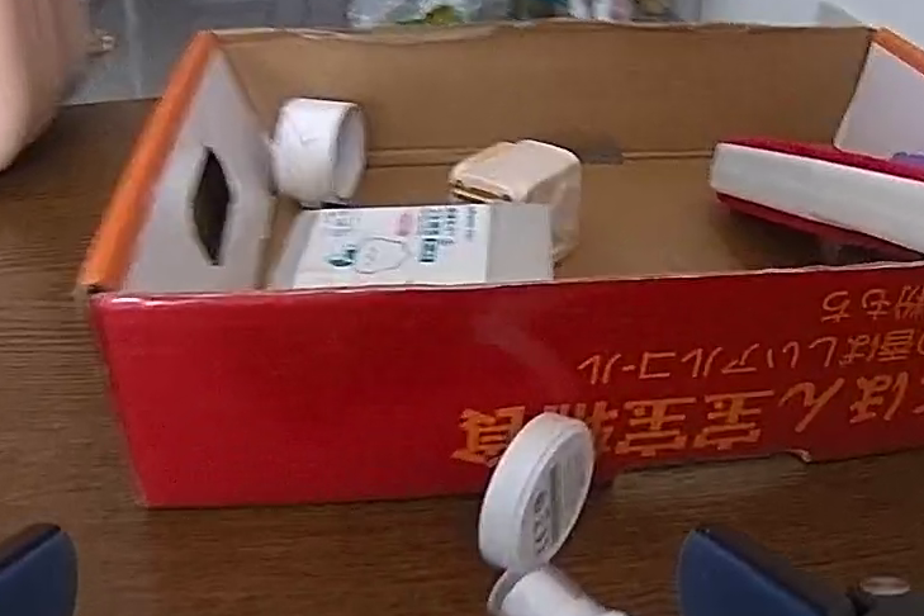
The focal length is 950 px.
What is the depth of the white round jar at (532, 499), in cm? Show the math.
True size ≈ 4.0 cm
Edge pixels: (498, 570), (573, 419)
Size in the image = √((573 − 498)² + (570 − 419)²) = 169 px
Depth = focal length × true size ÷ size in the image = 950 × 4.0 ÷ 169 = 22.5 cm
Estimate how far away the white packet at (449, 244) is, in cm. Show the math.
True size ≈ 8.3 cm
Edge pixels: (282, 253), (551, 240)
Size in the image = √((551 − 282)² + (253 − 240)²) = 269 px
Depth = focal length × true size ÷ size in the image = 950 × 8.3 ÷ 269 = 29.3 cm
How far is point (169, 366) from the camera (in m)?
0.226
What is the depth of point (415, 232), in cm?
29.4
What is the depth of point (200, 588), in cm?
23.3
